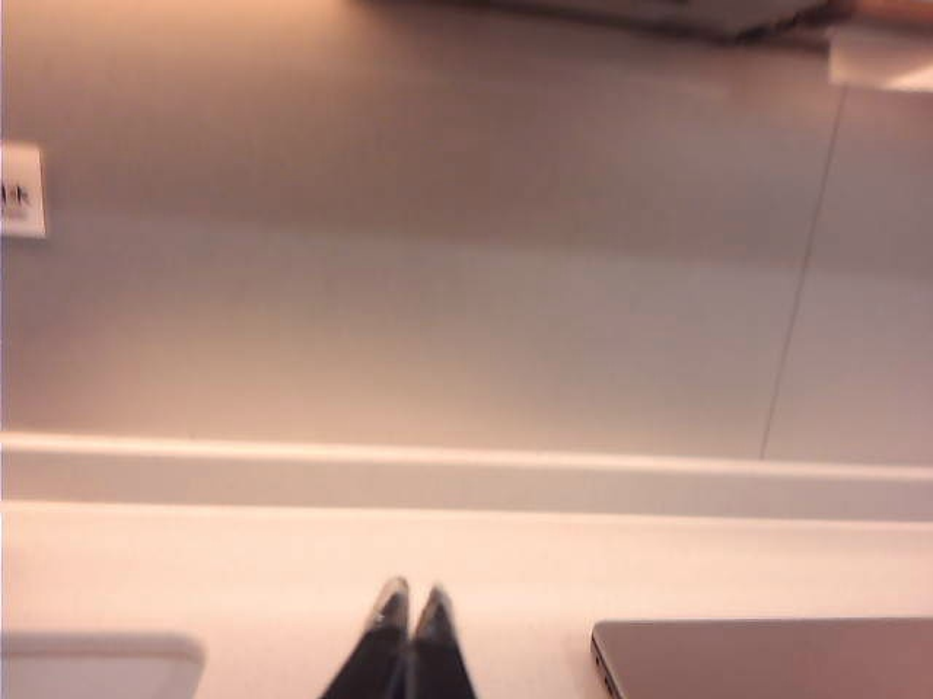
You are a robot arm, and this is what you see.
Tell me the gap between the fingertips and the silver laptop near (766, 658).
377 millimeters.

